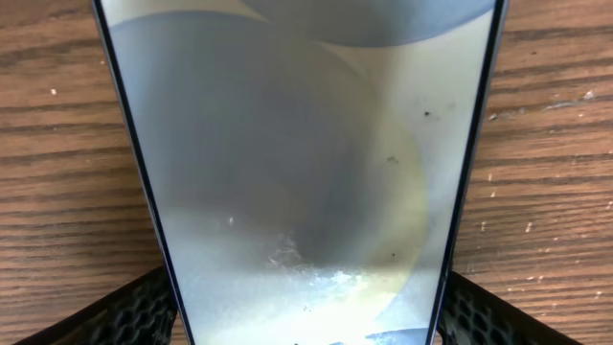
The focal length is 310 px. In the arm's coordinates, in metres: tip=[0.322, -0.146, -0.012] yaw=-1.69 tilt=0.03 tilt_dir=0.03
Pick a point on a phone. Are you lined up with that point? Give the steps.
Phone: at (303, 102)
Where the gripper would land: (304, 283)
Offset right in the image ≈ -0.001 m
Offset up in the image ≈ 0.056 m
Image right, in the arm's axes = (cos(yaw), sin(yaw)) = (cos(-1.69), sin(-1.69)) = (-0.119, -0.993)
Image up, in the arm's axes = (-sin(yaw), cos(yaw)) = (0.993, -0.119)
Move = offset right * image right + offset up * image up = -0.001 * (-0.119, -0.993) + 0.056 * (0.993, -0.119) = (0.056, -0.006) m
Target = tip + move = (0.322, -0.146) + (0.056, -0.006) = (0.378, -0.152) m
Length of the move = sqrt(0.056^2 + (-0.006)^2) = 0.056 m
Lined up (within 0.02 m)? 0.056 >= 0.02, so no
